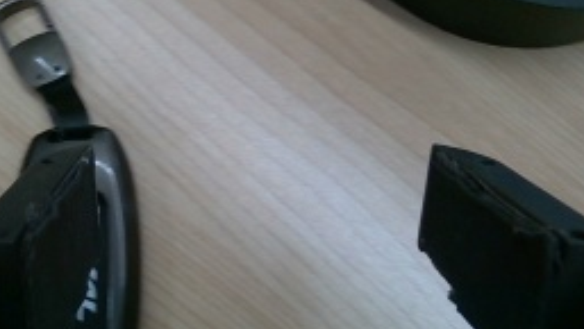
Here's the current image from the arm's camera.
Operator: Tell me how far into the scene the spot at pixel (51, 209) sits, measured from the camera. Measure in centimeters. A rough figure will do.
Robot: 7 centimeters.
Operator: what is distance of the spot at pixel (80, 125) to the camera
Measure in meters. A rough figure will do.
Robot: 0.16 meters.
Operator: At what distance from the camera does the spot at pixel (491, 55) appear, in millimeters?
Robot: 203 millimeters.
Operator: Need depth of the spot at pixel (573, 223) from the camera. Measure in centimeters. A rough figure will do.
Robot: 8 centimeters.
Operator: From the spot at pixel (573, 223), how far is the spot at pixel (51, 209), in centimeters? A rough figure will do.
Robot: 8 centimeters.
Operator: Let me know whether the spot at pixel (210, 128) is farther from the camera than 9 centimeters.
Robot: Yep.
